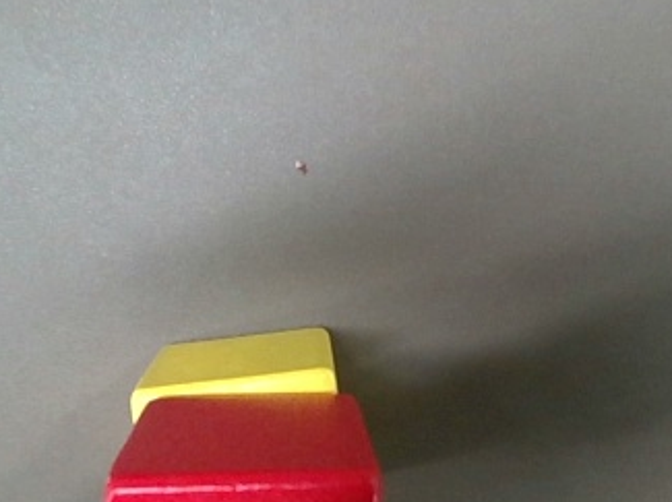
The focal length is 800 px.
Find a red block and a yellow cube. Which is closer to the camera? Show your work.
Red block: at (240, 498), depth ≈ 13.8 cm
Yellow cube: at (273, 360), depth ≈ 20.9 cm
Comparison: 13.8 < 20.9
Closer: red block
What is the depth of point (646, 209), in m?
0.236
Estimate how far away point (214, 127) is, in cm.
23.0
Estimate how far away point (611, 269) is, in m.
0.239
